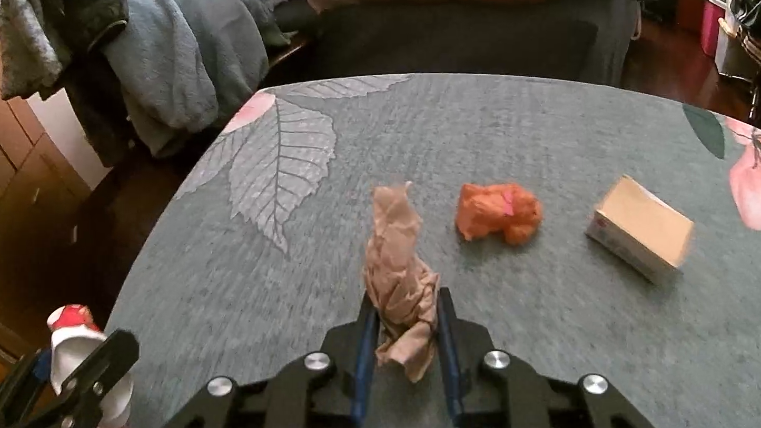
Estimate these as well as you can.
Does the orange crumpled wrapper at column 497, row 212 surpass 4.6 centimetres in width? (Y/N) N
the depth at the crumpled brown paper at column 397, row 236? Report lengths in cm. Roughly 10.5 centimetres from the viewpoint.
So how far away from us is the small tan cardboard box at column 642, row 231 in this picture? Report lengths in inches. 4.8 inches.
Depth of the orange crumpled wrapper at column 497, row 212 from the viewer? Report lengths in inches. 5.7 inches or so.
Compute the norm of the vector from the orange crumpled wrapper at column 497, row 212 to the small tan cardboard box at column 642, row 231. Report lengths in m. 0.072 metres
